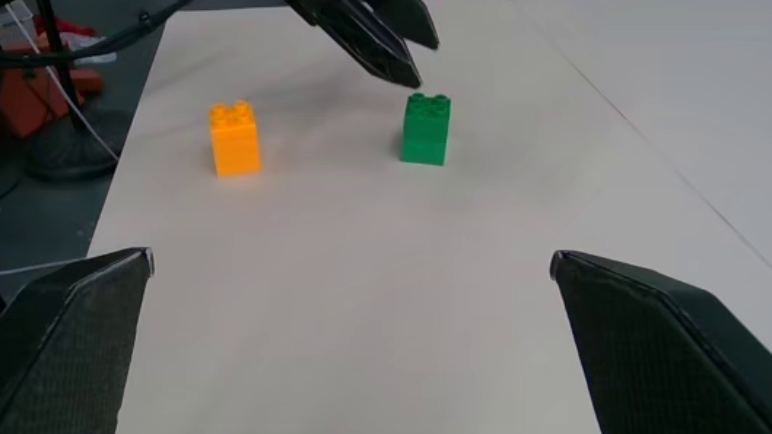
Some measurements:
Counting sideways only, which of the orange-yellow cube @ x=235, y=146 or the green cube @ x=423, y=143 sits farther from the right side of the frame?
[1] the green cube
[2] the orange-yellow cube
[2]
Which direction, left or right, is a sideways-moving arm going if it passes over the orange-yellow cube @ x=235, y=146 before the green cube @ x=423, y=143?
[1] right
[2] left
[1]
